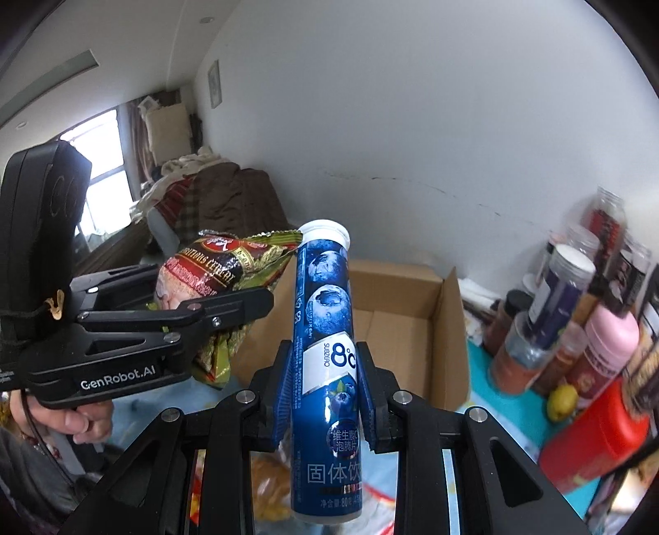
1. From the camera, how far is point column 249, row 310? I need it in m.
Around 0.130 m.
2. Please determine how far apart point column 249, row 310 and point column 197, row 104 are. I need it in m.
2.989 m or so.
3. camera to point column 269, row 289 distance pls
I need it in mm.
About 146 mm.
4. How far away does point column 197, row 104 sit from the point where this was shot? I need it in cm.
Close to 198.8 cm.
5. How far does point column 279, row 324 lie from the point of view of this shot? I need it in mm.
It's roughly 364 mm from the lens.
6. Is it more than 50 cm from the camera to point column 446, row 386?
no
